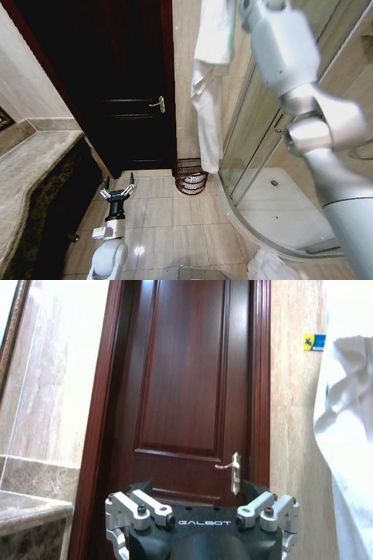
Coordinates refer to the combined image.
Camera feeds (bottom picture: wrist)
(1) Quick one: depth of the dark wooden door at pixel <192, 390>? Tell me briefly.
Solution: I'd say 1005mm.
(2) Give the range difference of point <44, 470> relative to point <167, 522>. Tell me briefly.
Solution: I'd say 736mm.
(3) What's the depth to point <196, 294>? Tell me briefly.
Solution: 1088mm from the camera.
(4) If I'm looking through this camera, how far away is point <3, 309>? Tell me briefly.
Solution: Depth: 986mm.
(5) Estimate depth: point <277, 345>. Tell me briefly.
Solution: 912mm from the camera.
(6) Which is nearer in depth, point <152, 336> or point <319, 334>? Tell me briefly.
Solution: The closer one is point <319, 334>.
